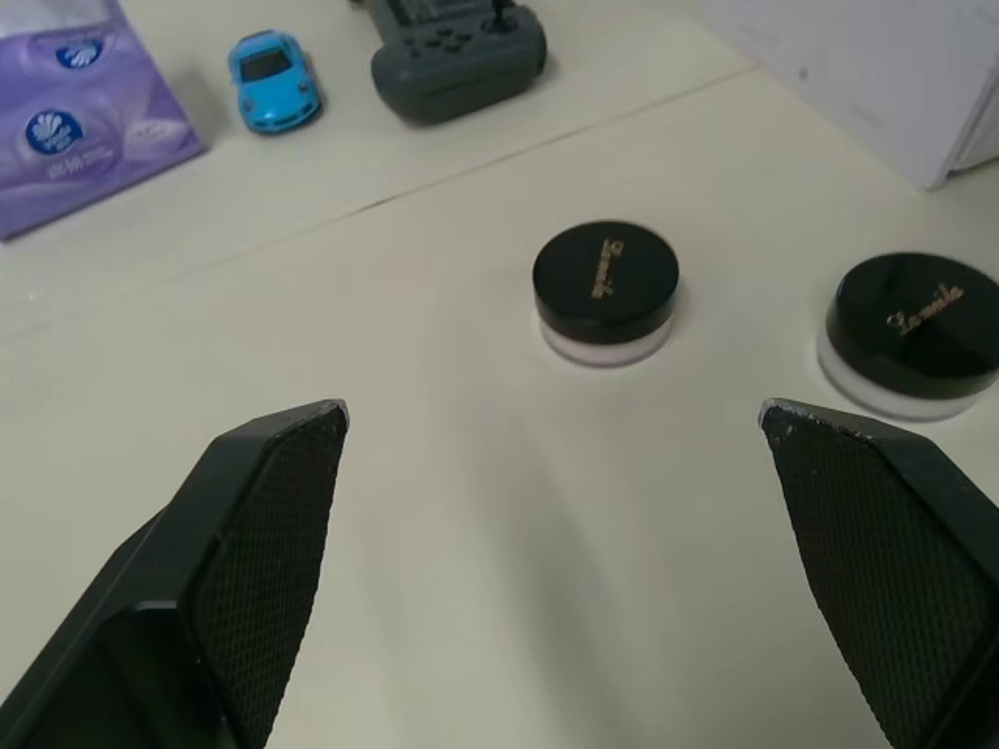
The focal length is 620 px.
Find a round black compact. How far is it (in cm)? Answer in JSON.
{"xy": [910, 336], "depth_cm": 18.1}
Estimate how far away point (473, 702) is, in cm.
15.9
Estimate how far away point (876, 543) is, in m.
0.07
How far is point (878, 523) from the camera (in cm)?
7.1
